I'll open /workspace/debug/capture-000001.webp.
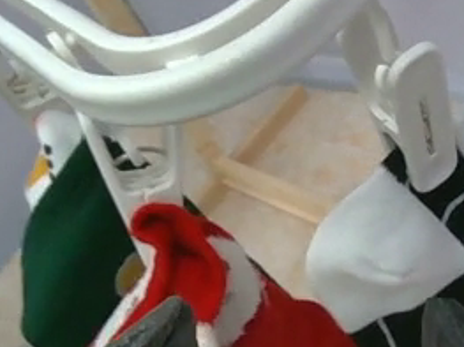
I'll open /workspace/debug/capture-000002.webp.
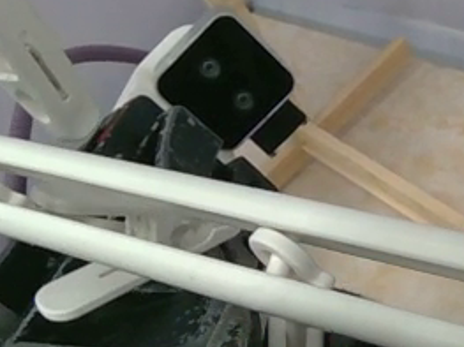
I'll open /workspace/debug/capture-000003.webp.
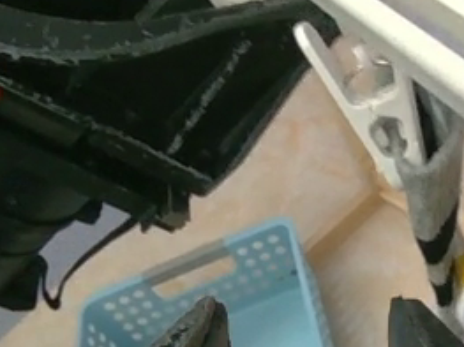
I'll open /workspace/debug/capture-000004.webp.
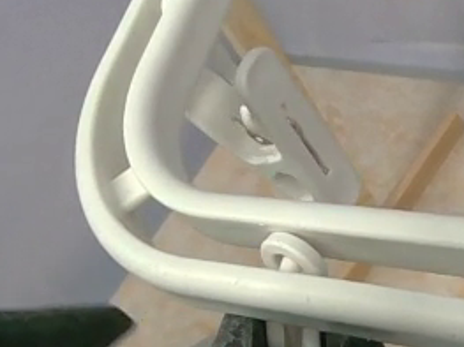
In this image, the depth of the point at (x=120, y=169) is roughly 5.9 inches.
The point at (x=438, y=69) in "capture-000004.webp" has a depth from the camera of 30.5 inches.
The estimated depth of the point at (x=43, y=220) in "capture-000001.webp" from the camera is 10.9 inches.
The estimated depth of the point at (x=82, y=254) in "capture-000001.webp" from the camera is 10.5 inches.
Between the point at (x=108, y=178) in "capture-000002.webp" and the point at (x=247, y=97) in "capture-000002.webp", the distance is 6.2 inches.
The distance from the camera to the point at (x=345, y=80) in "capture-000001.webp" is 33.5 inches.
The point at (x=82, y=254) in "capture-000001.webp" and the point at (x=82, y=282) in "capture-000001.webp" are 0.4 inches apart.
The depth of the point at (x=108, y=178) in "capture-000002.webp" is 5.8 inches.
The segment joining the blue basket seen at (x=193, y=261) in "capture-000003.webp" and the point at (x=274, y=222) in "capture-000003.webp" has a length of 3.2 inches.
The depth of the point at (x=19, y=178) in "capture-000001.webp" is 37.8 inches.
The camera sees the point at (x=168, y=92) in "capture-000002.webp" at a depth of 11.6 inches.
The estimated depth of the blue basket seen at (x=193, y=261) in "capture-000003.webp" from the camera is 27.2 inches.
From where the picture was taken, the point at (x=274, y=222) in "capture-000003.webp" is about 27.1 inches away.
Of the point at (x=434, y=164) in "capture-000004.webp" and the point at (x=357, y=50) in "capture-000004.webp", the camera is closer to the point at (x=434, y=164) in "capture-000004.webp".
